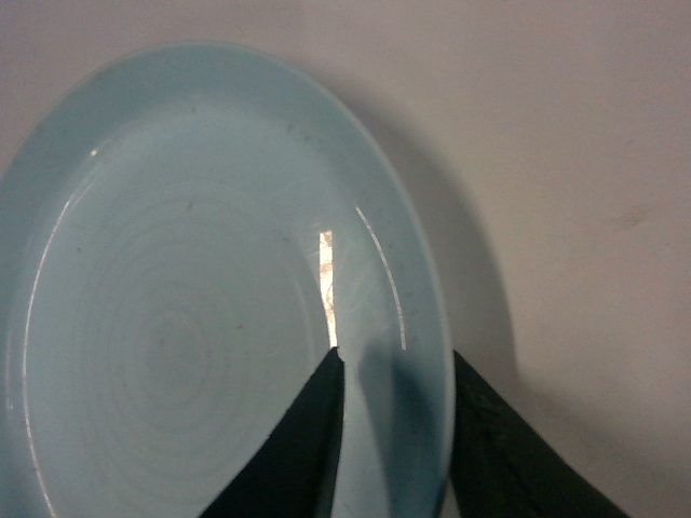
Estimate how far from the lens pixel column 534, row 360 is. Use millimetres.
Around 90 mm.

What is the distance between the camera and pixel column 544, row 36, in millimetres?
It's 94 mm away.

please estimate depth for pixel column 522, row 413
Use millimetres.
Roughly 88 mm.

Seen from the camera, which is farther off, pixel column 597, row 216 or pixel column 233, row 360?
Pixel column 233, row 360 is more distant.

